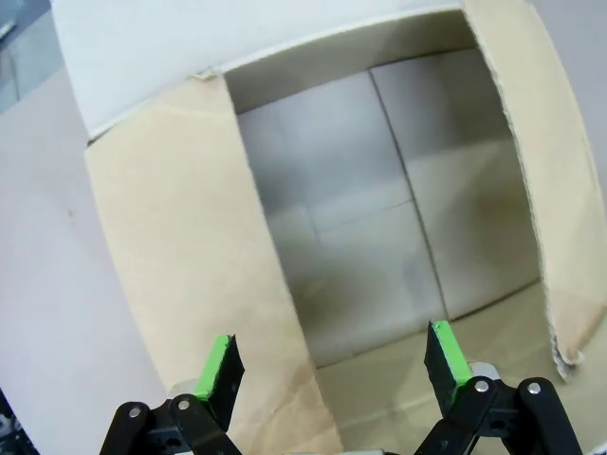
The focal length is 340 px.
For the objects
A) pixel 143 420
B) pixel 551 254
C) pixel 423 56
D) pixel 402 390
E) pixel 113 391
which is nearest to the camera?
pixel 143 420

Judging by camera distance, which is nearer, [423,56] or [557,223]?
[557,223]

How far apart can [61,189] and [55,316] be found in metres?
0.153

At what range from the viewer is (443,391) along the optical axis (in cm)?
10.5

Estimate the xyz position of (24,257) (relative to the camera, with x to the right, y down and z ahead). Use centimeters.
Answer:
(-34.4, 3.0, 32.3)

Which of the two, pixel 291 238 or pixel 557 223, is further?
pixel 291 238

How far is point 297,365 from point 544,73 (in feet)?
0.756

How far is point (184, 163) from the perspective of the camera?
0.577 feet

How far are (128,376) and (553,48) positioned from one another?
510mm

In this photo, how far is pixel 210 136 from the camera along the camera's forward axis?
0.168 metres

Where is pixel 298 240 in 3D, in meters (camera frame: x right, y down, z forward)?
(-0.005, 0.007, 0.306)

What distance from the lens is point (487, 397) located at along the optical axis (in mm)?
84

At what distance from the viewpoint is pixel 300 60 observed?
21.7 cm

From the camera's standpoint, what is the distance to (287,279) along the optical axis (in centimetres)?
31.0

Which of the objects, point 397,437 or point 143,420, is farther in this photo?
point 397,437

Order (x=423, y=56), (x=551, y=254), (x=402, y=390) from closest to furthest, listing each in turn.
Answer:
(x=551, y=254)
(x=402, y=390)
(x=423, y=56)

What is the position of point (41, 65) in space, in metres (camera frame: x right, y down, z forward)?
(-0.322, -0.205, 0.296)

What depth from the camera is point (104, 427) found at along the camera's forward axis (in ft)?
1.141

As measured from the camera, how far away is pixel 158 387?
1.097ft

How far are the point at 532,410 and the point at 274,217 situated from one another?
10.10 inches

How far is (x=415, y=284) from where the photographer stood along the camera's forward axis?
1.002 ft

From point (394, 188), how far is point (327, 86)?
109 mm

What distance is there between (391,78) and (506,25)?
14.4 centimetres
